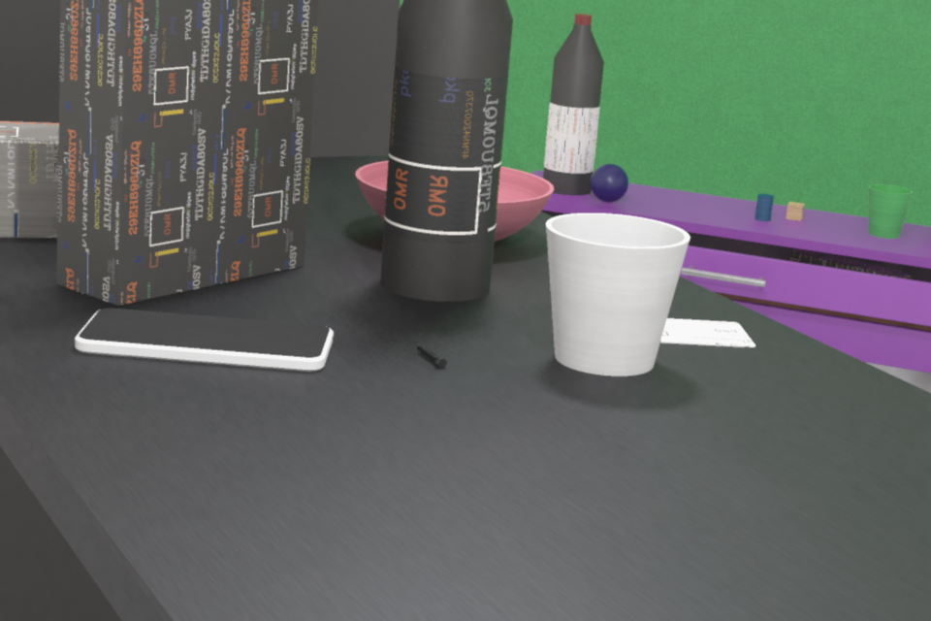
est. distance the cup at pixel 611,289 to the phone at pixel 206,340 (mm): 239
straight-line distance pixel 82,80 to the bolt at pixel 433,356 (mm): 281
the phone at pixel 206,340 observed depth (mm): 1032
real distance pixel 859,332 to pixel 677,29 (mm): 1814
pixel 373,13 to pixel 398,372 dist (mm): 744
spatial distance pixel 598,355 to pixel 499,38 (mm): 233
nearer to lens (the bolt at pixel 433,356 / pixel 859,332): bolt at pixel 433,356
